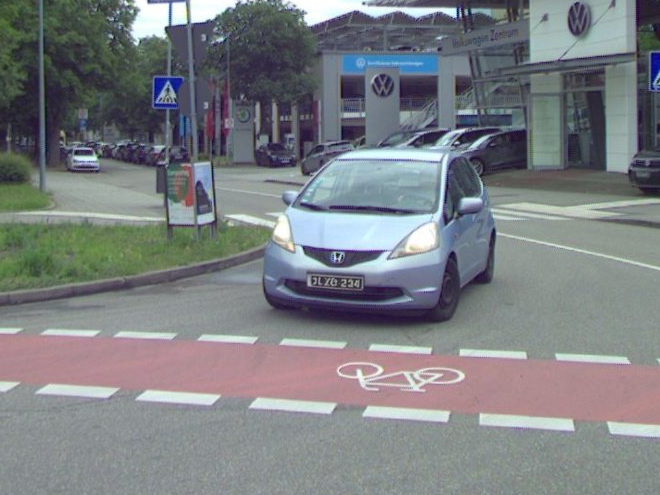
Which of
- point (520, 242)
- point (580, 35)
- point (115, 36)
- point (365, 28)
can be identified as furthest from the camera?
point (365, 28)

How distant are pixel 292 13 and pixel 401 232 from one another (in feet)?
197

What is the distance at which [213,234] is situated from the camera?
1397 cm

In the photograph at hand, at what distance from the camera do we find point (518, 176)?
33.0 meters

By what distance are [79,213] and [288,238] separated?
11861mm

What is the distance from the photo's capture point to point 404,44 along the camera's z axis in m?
70.4

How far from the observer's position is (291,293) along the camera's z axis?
30.1 ft

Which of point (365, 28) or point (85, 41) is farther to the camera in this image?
point (365, 28)

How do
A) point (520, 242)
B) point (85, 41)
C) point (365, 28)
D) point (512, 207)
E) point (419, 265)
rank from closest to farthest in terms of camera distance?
point (419, 265) → point (520, 242) → point (512, 207) → point (85, 41) → point (365, 28)

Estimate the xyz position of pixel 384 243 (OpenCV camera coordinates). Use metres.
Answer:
(0.45, -0.04, 8.79)

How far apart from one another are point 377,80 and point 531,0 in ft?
41.1

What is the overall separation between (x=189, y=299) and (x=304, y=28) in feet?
181

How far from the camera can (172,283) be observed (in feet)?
37.3

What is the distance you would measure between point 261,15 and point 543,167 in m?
32.7

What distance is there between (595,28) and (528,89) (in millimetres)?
7759

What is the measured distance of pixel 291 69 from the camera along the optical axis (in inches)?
2636

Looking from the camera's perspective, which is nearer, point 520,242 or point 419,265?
point 419,265

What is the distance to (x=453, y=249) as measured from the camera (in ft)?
29.6

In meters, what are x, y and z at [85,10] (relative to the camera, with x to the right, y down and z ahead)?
(-14.88, -13.92, 58.49)

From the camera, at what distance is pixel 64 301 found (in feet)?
32.0

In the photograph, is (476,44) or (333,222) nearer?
(333,222)

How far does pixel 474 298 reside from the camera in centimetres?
1029

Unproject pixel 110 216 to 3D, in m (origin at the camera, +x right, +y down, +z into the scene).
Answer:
(-4.47, -0.58, 19.95)
